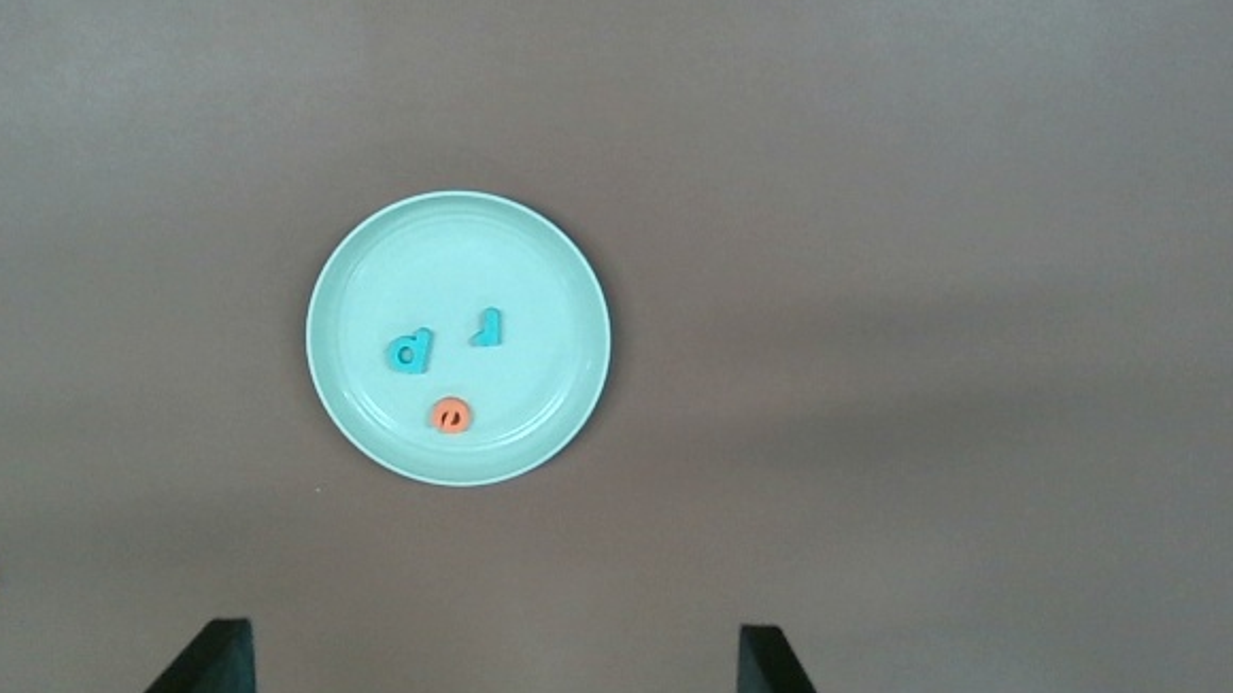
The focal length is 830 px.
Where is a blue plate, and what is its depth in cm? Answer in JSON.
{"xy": [455, 313], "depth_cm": 55.8}
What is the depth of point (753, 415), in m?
0.585
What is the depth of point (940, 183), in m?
0.551
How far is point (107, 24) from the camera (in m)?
0.513
